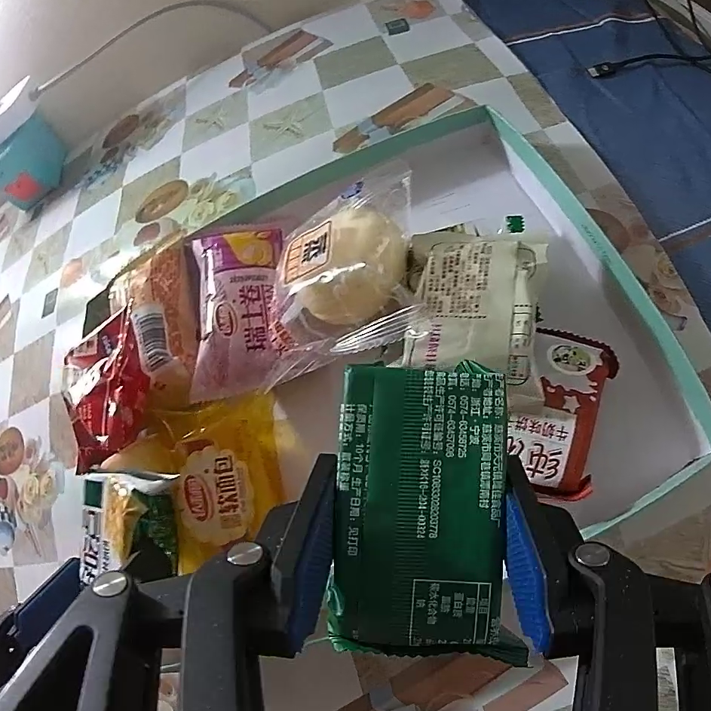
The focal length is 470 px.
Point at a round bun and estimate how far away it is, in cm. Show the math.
Pixel: (364, 271)
Edges: (332, 324), (382, 214)
Size in pixels = sqrt((382 - 332)^2 + (324 - 214)^2) = 121 px
Actual size ≈ 5.3 cm
Depth = focal length * actual size / size in pixels = 470 * 5.3 / 121 = 20.6 cm
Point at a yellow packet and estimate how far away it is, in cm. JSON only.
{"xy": [225, 488], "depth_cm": 17.3}
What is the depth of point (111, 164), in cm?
36.8
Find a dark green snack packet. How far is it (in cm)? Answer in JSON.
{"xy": [418, 512], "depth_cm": 9.7}
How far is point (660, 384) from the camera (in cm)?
19.6
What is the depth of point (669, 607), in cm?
6.3
